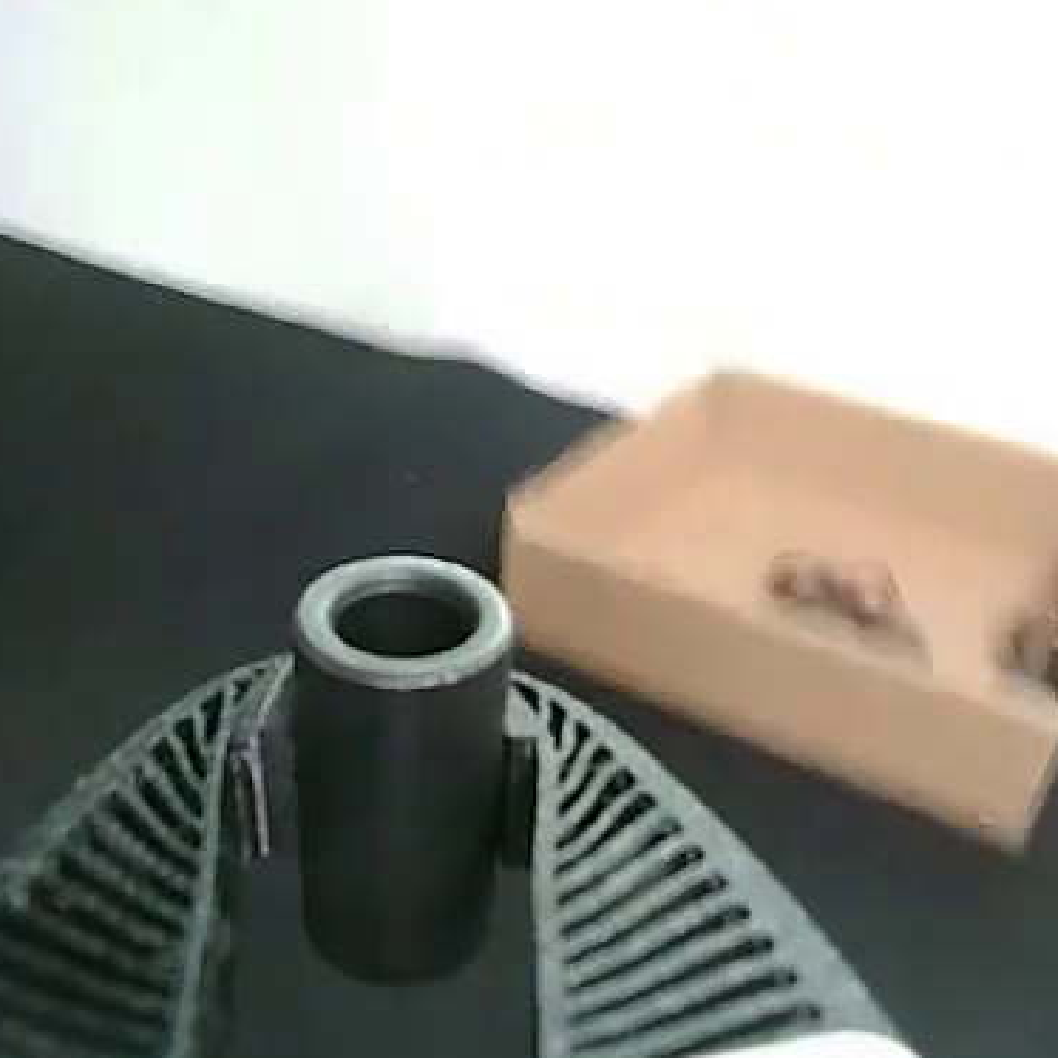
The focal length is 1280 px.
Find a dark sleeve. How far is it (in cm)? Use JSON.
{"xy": [401, 809], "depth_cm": 11.3}
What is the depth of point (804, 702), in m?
0.337
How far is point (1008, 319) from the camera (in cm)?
44.2
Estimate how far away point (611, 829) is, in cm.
10.3
